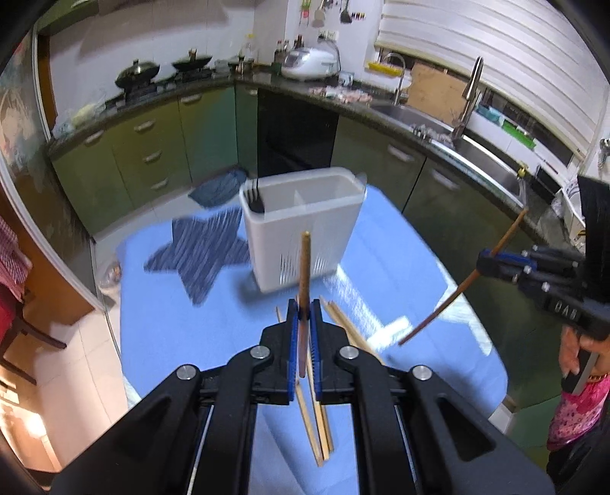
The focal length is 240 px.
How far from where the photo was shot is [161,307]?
12.26 inches

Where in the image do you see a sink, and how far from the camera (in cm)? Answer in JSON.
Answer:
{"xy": [486, 160], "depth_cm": 71.2}

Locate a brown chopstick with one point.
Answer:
(304, 274)

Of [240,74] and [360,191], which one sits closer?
[360,191]

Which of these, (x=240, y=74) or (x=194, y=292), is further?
(x=240, y=74)

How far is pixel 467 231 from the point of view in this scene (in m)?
0.668

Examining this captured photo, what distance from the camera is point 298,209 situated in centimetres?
24.3

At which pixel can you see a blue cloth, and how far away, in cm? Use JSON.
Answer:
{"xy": [183, 328], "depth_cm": 29.7}

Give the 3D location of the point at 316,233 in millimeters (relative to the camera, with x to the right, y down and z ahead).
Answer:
(16, -19, 281)

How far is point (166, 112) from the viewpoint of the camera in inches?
41.21

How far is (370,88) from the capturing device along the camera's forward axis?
1119mm

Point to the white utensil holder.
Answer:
(301, 236)

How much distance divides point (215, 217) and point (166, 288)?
175mm

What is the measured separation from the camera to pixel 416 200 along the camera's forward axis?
787 mm

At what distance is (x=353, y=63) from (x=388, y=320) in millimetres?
1519

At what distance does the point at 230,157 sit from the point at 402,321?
1718 millimetres

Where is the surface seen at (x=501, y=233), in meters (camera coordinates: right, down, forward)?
(0.648, -0.053, 0.562)

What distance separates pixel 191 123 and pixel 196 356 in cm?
146.9

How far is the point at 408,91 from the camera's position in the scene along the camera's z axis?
0.956 meters

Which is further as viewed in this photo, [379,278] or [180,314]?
[379,278]

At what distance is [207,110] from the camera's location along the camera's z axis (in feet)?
4.068
